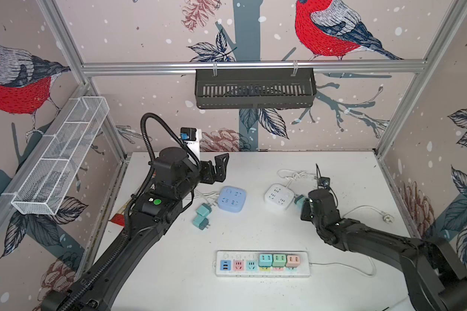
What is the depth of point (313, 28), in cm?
88.2
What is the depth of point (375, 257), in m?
0.575
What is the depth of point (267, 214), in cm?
103.8
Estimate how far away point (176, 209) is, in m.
0.568
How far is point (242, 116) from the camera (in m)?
1.139
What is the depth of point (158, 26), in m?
0.875
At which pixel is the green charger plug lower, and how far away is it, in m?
(279, 260), 0.834 m
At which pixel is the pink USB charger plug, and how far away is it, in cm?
(293, 261), 83.3 cm
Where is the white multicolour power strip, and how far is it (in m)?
(245, 263), 0.876 m
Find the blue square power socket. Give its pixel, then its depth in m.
(232, 199), 1.042 m
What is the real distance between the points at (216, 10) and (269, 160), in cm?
64.6
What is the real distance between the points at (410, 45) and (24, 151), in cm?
122.9
